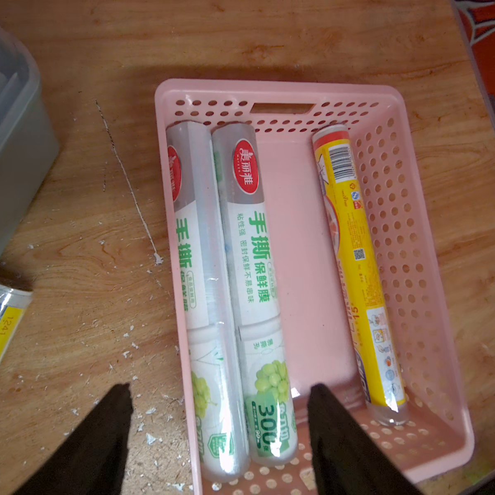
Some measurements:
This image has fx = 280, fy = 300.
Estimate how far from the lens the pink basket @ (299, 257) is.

32.8 cm

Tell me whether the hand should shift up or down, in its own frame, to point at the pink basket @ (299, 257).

Down

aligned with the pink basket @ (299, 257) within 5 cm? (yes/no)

No

